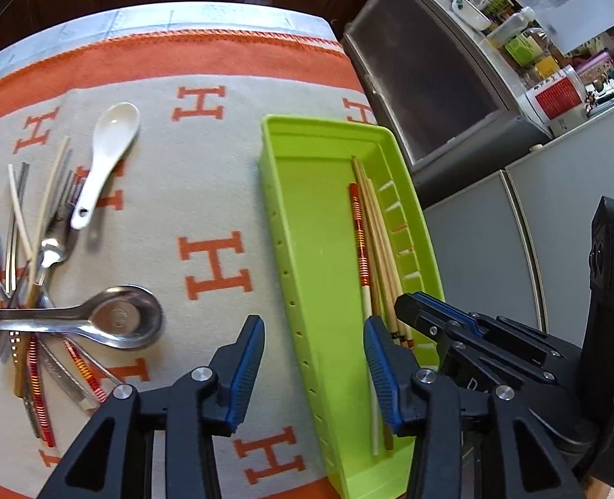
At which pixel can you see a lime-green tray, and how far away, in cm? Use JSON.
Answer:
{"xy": [325, 220], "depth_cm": 22.4}

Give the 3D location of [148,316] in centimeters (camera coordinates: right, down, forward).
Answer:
(-10.3, 4.3, 15.2)

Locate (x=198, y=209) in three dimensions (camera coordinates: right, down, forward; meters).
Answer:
(-0.080, -0.029, 0.190)

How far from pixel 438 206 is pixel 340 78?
42.6 centimetres

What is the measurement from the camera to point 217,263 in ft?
0.608

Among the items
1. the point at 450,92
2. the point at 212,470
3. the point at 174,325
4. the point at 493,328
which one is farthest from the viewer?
the point at 450,92

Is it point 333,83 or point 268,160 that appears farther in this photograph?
point 333,83

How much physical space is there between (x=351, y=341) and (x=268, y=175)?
0.141 metres

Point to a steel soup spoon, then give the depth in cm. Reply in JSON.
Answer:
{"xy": [120, 318], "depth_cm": 14.9}

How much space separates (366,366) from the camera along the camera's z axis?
0.205m

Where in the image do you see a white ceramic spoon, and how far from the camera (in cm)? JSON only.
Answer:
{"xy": [107, 149], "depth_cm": 16.3}

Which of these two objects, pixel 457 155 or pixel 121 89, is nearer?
pixel 121 89

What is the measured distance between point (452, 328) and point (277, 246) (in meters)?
0.124

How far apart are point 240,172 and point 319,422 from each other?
197 mm

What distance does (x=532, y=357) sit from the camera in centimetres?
10.6

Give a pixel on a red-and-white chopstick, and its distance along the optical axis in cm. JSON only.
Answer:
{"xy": [358, 238], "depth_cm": 22.6}

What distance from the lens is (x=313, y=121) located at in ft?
0.634

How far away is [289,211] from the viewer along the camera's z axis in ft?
0.703

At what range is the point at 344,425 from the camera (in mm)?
185

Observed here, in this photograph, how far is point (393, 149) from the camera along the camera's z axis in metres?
0.220

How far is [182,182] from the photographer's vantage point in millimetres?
190
